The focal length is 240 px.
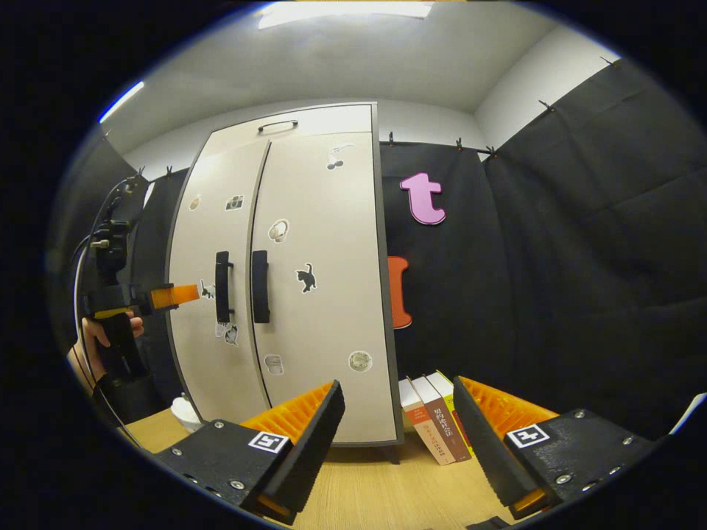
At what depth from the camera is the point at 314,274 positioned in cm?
42.2

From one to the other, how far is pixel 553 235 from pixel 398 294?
25.70 inches

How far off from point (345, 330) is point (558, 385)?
807 millimetres

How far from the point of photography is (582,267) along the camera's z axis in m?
0.48

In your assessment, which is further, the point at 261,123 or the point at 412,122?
the point at 412,122

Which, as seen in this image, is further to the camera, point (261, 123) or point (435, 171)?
point (435, 171)

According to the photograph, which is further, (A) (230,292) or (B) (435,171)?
(B) (435,171)

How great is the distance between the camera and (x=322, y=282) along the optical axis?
16.51 inches

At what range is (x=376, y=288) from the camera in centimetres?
41.7

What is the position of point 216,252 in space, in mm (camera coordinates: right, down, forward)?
(-296, -31, 441)

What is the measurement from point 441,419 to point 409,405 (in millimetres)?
78

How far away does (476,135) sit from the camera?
5.031ft

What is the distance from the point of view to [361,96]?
156.4 centimetres

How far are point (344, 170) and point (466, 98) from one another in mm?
2103

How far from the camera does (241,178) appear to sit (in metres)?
0.48

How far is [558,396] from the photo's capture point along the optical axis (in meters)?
0.46

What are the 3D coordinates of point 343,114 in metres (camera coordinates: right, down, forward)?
(-0.048, -0.464, 0.519)
